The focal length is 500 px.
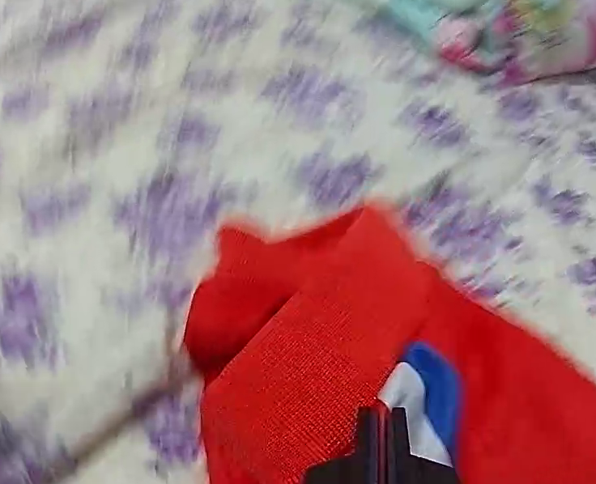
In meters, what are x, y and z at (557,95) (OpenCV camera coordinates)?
(0.235, -0.144, 0.407)

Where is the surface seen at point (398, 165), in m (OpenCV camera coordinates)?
(0.062, -0.049, 0.309)

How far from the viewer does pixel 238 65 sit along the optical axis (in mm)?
390

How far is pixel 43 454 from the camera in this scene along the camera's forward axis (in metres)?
0.17

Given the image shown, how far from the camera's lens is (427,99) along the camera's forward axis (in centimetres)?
36.6

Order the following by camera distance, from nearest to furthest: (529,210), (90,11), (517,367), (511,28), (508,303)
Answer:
(517,367)
(508,303)
(529,210)
(511,28)
(90,11)

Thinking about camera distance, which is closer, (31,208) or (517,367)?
(517,367)

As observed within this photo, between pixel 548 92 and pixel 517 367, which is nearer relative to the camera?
pixel 517 367

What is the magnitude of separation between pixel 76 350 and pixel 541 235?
27.7 centimetres

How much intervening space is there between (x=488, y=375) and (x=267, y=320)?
0.284ft

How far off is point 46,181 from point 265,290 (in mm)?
179

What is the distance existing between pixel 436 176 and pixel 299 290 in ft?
0.52

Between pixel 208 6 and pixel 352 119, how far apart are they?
24.4cm

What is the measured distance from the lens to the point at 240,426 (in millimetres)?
157

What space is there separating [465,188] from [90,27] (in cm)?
38.4

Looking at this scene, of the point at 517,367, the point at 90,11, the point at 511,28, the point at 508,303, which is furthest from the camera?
the point at 90,11

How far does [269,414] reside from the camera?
0.16 meters

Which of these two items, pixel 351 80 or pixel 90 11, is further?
pixel 90 11

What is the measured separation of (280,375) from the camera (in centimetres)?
16.6

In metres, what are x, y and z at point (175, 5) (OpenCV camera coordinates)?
(-0.134, -0.247, 0.470)

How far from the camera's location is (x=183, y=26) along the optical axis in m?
0.44

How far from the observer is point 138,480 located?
0.18m

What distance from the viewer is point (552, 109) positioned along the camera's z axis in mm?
390
